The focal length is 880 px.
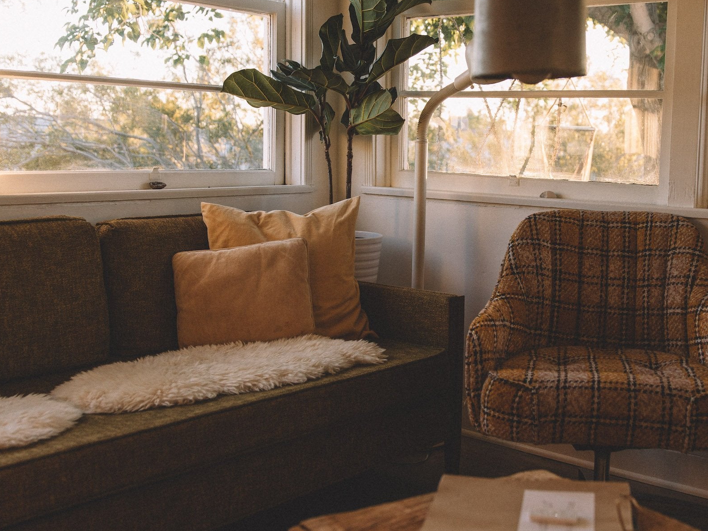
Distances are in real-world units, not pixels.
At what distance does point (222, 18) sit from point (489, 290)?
4.78ft

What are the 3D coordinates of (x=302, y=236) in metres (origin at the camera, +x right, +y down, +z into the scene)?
(-0.16, -0.10, 2.94)

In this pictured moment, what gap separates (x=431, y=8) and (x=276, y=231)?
1.19 metres

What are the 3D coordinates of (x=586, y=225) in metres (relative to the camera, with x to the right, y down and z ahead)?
(0.76, -0.13, 2.80)

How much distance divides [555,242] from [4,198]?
67.0 inches

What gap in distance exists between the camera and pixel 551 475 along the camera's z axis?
1.69m

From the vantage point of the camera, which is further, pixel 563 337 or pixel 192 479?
pixel 563 337

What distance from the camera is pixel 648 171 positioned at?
2.96 meters

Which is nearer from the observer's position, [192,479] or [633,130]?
[192,479]

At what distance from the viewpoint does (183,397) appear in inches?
86.7

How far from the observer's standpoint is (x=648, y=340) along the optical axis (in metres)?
2.71

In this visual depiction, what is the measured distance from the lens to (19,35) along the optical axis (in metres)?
2.84

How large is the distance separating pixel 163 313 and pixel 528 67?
5.74ft

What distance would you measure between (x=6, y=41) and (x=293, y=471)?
63.1 inches

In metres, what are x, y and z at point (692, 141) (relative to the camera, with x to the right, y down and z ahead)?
(1.11, -0.41, 2.77)

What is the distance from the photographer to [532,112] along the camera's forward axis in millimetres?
3208

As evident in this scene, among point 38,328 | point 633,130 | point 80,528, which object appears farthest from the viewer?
point 633,130

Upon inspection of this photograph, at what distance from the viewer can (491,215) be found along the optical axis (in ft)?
10.6

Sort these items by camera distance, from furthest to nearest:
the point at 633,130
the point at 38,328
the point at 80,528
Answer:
the point at 633,130, the point at 38,328, the point at 80,528

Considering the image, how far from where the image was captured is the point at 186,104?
10.9 ft

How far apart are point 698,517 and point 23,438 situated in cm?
189

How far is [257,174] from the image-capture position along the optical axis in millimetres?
3565

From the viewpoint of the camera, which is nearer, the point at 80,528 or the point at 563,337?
the point at 80,528
